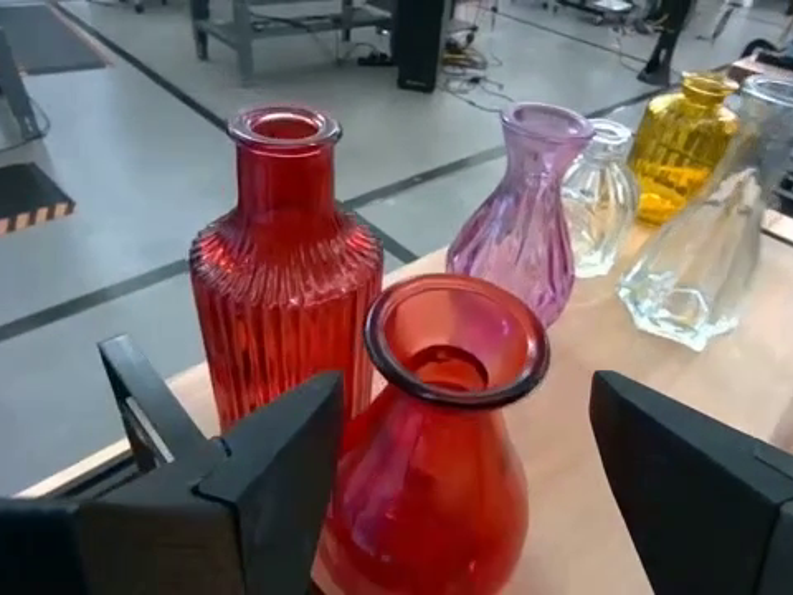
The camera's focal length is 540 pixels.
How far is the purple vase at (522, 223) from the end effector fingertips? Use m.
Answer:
0.127 metres.
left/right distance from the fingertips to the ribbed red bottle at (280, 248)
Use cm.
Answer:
Left 5.1 centimetres.
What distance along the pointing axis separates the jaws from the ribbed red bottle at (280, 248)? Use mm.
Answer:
48 millimetres.
